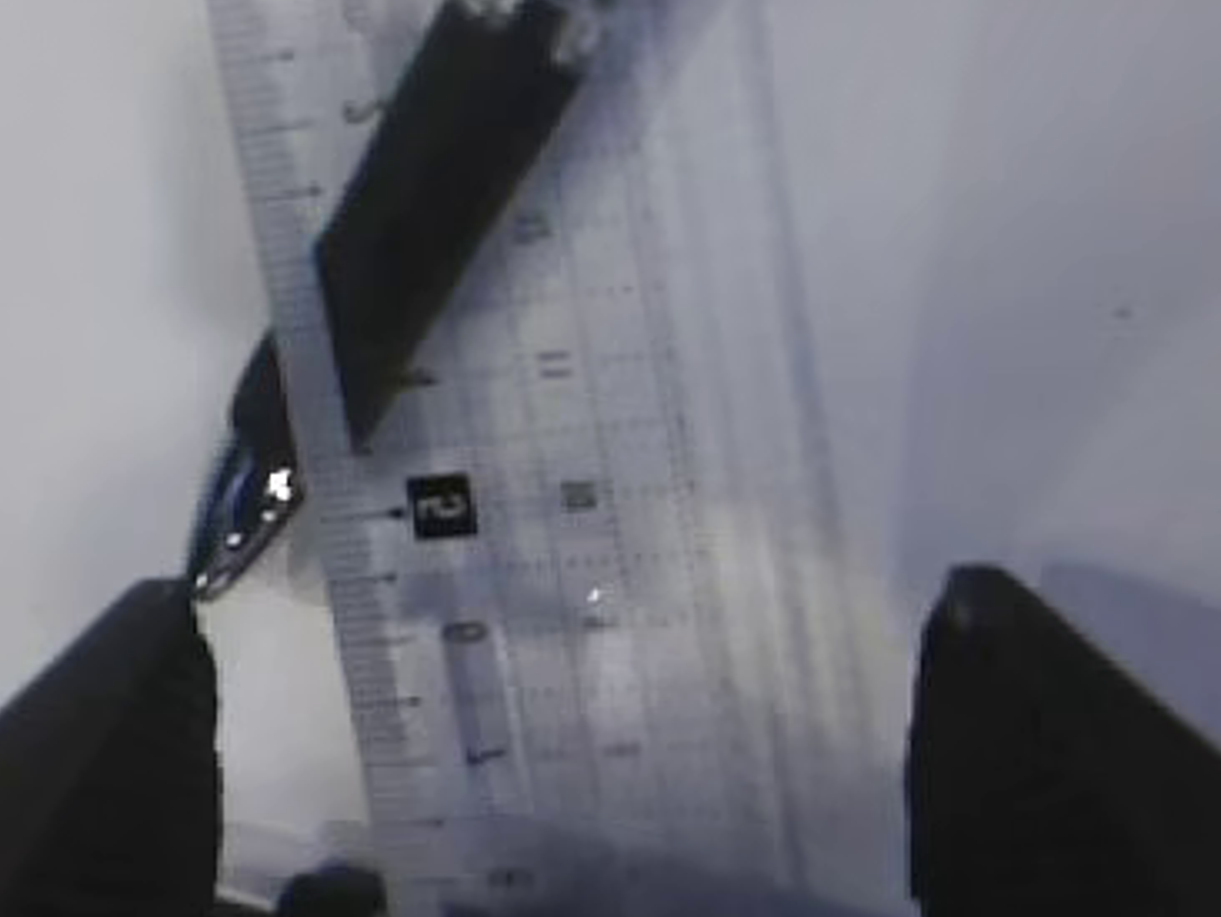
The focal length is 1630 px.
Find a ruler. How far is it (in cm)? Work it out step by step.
Pixel: (615, 725)
Opposite edges: (302, 435), (803, 337)
Size in pixels = √((803 − 302)² + (435 − 337)²) = 510 px
True size ≈ 3.9 cm
Depth = focal length × true size / size in pixels = 1630 × 3.9 / 510 = 12.5 cm
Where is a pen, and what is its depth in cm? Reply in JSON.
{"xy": [512, 41], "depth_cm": 11.7}
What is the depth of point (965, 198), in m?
0.12
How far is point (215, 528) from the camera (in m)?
0.13
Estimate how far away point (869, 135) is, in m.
0.12
